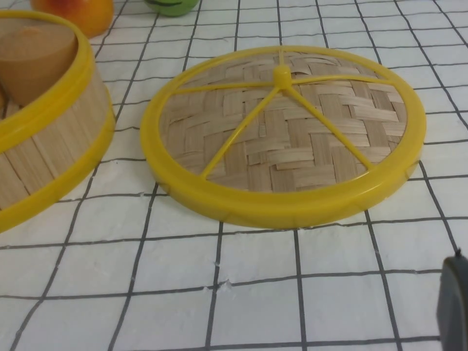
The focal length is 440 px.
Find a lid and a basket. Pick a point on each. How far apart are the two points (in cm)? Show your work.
Lid: at (282, 131), depth ≈ 31.4 cm
Basket: at (39, 150), depth ≈ 29.0 cm
Gap across the image ≈ 15.9 cm
Depth gap = 31.4 - 29.0 = 2.4 cm
Straight-line distance = √(gap across the image² + depth gap²) = √(15.9² + 2.4²) = 16.1 cm
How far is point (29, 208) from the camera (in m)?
0.301
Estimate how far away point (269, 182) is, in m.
0.291
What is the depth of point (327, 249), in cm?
27.6
